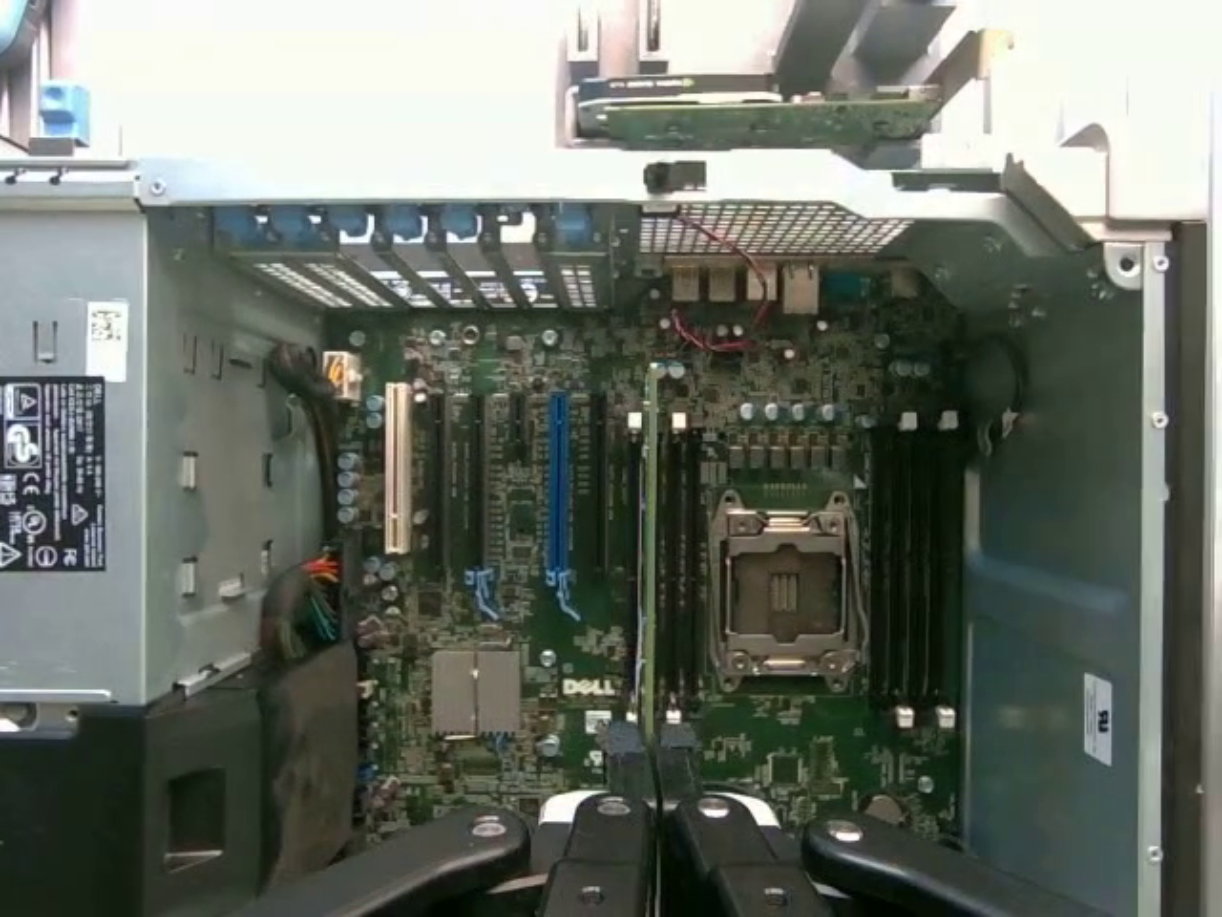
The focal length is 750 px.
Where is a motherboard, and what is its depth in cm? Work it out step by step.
Location: (562, 438)
Edge pixels: (353, 557), (956, 553)
Span in pixels = sqrt((956 - 353)**2 + (557 - 553)**2) = 603 px
Real span ~ 31.0 cm
Distance = focal length * real span / span in pixels = 750 * 31.0 / 603 = 38.6 cm
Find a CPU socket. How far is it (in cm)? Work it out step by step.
Location: (787, 610)
Edge pixels: (786, 511), (786, 675)
Span in pixels = 675 - 511 = 164 px
Real span ~ 8.4 cm
Distance = focal length * real span / span in pixels = 750 * 8.4 / 164 = 38.4 cm
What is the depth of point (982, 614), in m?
0.367
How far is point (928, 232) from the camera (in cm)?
30.5
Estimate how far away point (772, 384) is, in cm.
38.8
